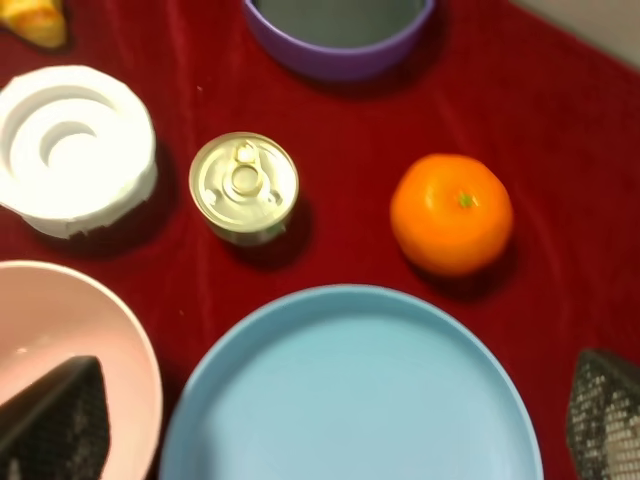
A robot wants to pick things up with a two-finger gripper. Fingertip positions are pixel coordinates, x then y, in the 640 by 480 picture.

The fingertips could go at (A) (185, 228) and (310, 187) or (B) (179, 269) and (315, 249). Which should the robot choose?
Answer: A

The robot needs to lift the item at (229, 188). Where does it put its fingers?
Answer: [[177, 200], [310, 193]]

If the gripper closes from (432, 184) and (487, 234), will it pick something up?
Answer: No

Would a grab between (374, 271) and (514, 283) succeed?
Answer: No

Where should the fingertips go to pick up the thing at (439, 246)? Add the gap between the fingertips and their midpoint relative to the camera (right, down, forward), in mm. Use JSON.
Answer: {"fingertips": [[391, 179], [503, 264]], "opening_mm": 90, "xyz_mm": [81, -13, 394]}

